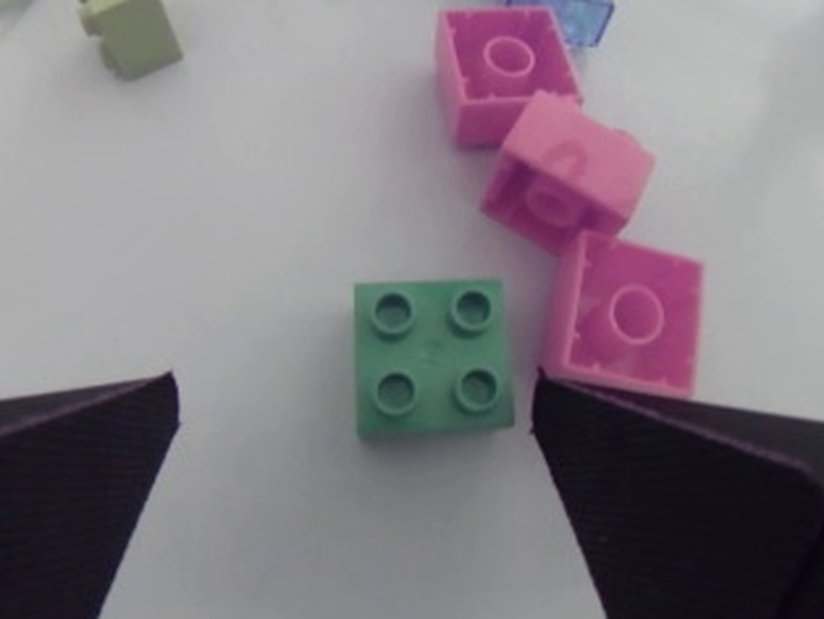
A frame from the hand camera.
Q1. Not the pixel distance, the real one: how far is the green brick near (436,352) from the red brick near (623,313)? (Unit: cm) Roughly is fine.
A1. around 4 centimeters

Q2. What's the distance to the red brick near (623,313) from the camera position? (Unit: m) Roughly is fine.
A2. around 0.12 meters

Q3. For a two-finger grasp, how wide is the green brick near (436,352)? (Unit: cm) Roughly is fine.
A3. around 3 centimeters

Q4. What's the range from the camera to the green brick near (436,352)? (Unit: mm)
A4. around 116 millimeters

